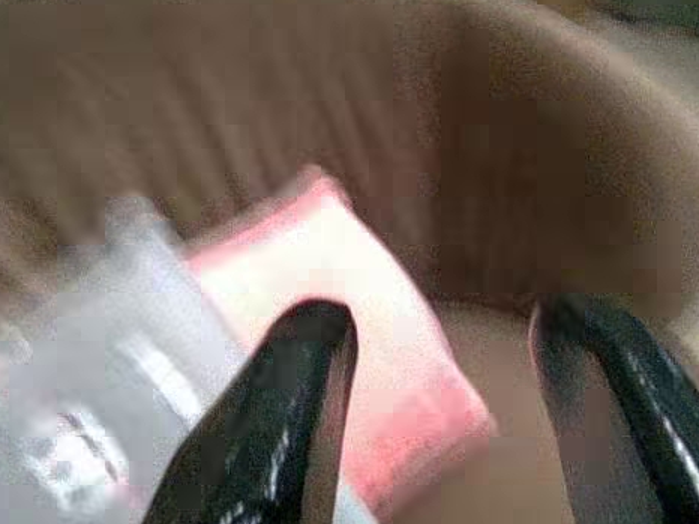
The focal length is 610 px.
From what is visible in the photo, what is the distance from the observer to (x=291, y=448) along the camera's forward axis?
2.56 inches

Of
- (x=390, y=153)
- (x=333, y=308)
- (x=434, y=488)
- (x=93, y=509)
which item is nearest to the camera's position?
(x=333, y=308)

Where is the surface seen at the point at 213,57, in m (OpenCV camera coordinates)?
(-0.124, -0.189, 0.581)

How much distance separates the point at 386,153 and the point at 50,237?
0.339 meters

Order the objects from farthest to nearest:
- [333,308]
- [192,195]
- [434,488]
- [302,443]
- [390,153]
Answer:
1. [390,153]
2. [192,195]
3. [434,488]
4. [333,308]
5. [302,443]

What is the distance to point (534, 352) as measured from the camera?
0.106 m

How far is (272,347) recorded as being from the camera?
0.262 ft

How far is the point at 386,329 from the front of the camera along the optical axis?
0.502 m

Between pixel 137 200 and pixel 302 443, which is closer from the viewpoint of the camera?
pixel 302 443

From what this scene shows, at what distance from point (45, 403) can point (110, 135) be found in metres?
0.267

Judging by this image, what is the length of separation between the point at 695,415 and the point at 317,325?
0.156 feet

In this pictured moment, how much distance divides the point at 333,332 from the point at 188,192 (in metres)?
0.514

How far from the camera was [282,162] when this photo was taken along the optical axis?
0.618 metres

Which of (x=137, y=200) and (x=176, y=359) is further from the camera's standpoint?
(x=137, y=200)

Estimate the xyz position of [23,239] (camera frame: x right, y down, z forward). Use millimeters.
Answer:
(-255, -18, 506)

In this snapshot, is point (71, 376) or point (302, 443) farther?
point (71, 376)

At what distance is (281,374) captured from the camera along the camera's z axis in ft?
0.241

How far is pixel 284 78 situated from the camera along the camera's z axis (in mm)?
615

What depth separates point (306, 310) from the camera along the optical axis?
0.305 feet

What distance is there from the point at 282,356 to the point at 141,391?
307mm

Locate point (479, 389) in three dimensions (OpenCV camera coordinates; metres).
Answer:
(0.119, 0.116, 0.556)

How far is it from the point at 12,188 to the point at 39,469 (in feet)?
0.844

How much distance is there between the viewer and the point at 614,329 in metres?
0.078
